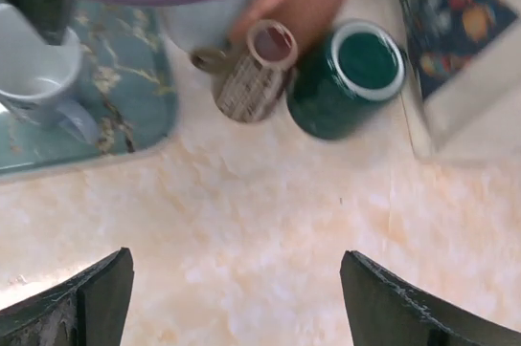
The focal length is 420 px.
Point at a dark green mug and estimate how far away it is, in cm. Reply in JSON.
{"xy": [344, 77], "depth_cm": 34.5}
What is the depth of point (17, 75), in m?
0.306
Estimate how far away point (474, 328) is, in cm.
8.1
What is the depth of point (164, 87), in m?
0.381
